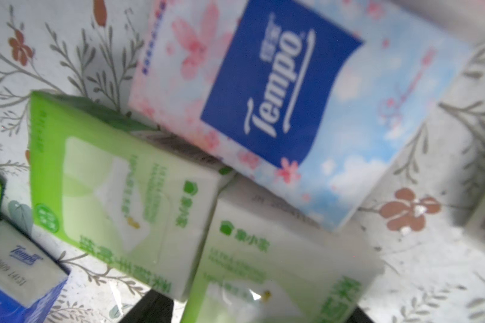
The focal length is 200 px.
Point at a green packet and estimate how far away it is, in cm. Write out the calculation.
Position in the image: (125, 186)
Opposite edges: (30, 156), (205, 230)
Apparent span = √((205 - 30)² + (230 - 156)²) = 190 px
True span ≈ 7.1 cm
Depth = focal length × true span / apparent span = 200 × 7.1 / 190 = 7.5 cm
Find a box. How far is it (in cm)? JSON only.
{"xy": [17, 280], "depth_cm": 11.4}
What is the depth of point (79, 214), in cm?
7.7
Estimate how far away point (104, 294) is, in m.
0.13
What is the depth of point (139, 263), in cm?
7.7
